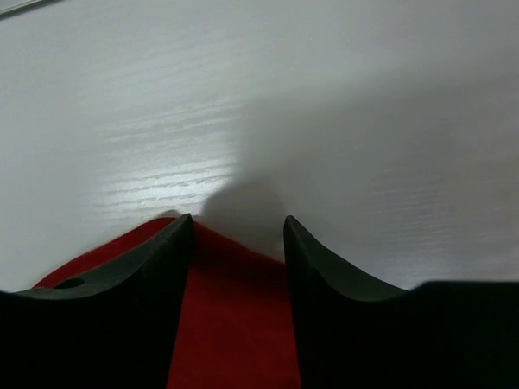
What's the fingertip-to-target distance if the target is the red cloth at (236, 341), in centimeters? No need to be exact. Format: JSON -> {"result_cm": 6}
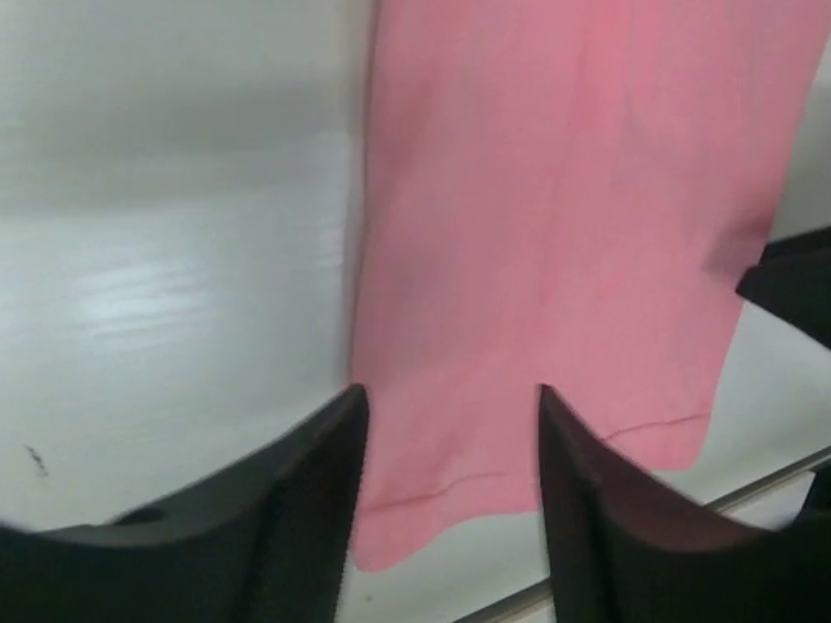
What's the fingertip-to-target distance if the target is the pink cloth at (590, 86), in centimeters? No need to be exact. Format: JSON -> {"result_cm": 14}
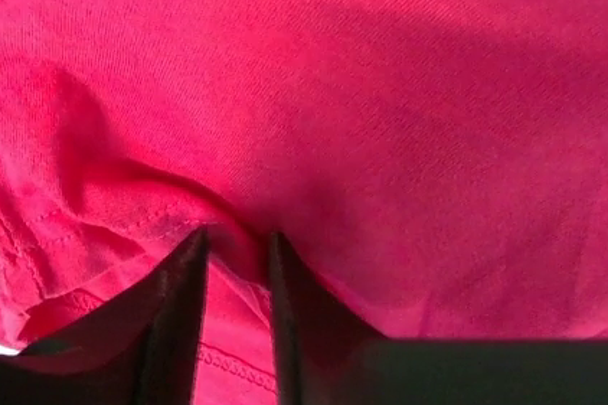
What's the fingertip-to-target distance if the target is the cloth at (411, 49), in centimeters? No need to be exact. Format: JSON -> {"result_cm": 7}
